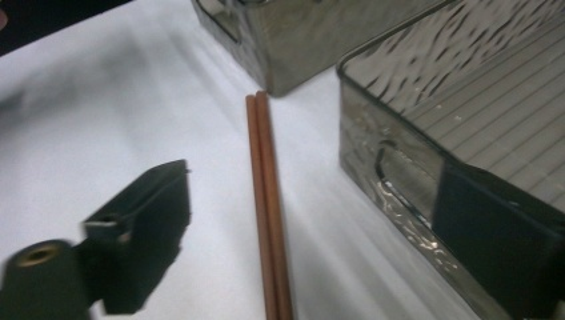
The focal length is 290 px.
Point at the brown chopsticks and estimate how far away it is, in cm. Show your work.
Pixel: (263, 166)
Edges: (256, 207), (280, 204)
Apparent size = sqrt((280 - 256)**2 + (207 - 204)**2) = 24 px
True size ~ 1.4 cm
Depth = focal length * true size / apparent size = 290 * 1.4 / 24 = 16.9 cm
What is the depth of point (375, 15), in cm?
21.9
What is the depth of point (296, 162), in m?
0.192
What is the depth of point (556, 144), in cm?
17.0
